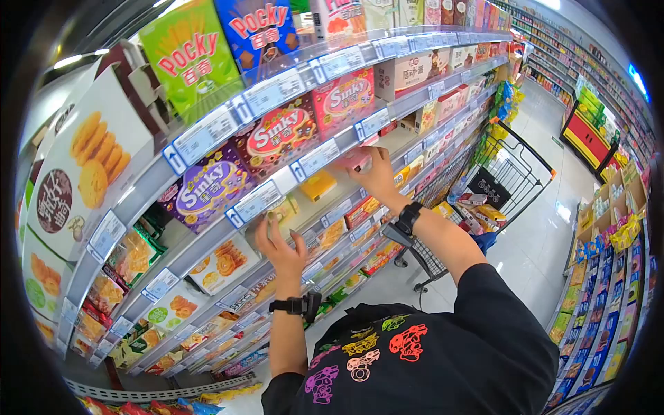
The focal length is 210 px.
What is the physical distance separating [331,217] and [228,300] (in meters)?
0.345

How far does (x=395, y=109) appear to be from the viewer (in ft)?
1.388

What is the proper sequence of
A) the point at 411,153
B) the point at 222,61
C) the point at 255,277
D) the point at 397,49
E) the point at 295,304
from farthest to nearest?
the point at 411,153 > the point at 255,277 > the point at 295,304 > the point at 397,49 > the point at 222,61

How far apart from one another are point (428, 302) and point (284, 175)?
4.352 feet

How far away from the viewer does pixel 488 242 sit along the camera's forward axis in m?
0.666

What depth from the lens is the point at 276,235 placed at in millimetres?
366

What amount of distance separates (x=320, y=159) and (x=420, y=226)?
0.232 m

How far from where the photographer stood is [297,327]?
14.66 inches

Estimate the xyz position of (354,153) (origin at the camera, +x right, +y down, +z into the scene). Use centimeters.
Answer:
(3.6, -13.3, 51.9)

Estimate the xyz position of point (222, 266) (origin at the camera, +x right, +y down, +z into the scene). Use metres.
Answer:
(-0.269, 0.136, 0.423)

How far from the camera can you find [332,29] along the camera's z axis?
221mm

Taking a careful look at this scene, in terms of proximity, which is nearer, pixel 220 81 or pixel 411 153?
pixel 220 81

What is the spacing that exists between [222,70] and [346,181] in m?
0.434

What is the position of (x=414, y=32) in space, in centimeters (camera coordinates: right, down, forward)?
(14.9, -35.1, 30.2)

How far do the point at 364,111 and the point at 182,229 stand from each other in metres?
0.422

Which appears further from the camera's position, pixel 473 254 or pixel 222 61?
pixel 473 254

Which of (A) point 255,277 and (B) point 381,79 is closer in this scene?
(B) point 381,79

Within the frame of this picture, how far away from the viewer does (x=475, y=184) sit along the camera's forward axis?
3.451ft

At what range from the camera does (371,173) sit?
0.458 m

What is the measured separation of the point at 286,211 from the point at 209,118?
33.0cm

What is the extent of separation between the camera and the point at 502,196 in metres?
0.919

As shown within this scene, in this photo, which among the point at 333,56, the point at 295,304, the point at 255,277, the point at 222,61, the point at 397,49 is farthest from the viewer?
the point at 255,277

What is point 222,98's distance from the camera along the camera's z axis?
0.660 feet
